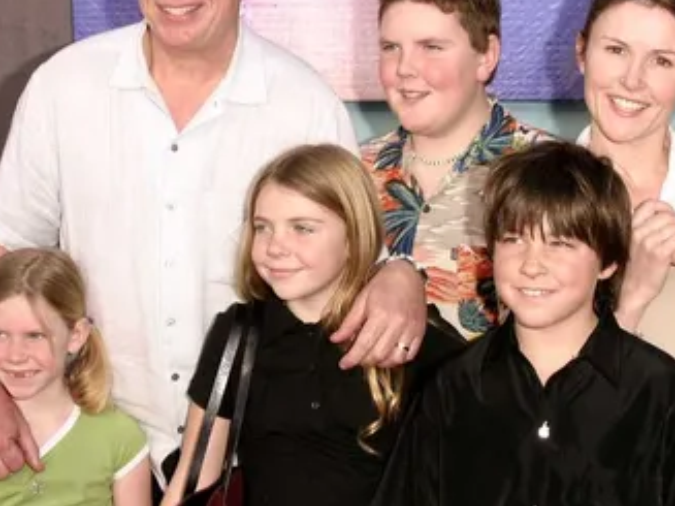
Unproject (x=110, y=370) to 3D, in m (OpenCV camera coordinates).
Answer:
(-0.39, 0.20, 2.36)

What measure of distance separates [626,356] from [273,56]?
2.95 ft

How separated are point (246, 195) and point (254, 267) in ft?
0.70

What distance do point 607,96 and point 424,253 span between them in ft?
1.27

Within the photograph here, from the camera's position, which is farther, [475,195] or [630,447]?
[475,195]

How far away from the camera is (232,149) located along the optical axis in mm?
2324

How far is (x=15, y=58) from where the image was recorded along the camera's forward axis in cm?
339

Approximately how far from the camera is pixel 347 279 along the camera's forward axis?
2.09m

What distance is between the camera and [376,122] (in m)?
3.16

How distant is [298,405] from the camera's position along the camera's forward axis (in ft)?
6.73

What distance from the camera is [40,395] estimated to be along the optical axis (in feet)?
7.56

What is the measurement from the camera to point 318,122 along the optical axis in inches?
92.4

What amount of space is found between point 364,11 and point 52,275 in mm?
1128

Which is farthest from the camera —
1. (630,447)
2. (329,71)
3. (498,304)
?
(329,71)

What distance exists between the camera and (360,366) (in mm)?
2039

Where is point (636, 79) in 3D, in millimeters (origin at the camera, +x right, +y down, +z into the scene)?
(449, -260, 2031)

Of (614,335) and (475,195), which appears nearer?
(614,335)

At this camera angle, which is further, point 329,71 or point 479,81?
point 329,71

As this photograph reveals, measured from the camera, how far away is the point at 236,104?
2.35 m

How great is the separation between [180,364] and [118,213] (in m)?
0.28

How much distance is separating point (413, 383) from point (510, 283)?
0.29 metres

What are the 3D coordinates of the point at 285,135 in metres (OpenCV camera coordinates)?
(-0.09, -0.20, 2.34)

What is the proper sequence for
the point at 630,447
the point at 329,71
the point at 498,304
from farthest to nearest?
the point at 329,71 > the point at 498,304 > the point at 630,447
